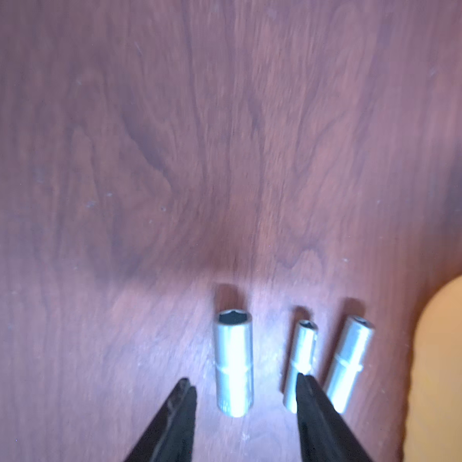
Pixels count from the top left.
Could you work out how far sideways the hand has to go to line up with the thick socket at pixel (232, 360), in mm?
I'd say 9 millimeters left.
If the gripper moves 50 millimeters in the direction it points, is it still short of the thick socket at pixel (232, 360), or not? Write 1 for yes and 0 for no.
0
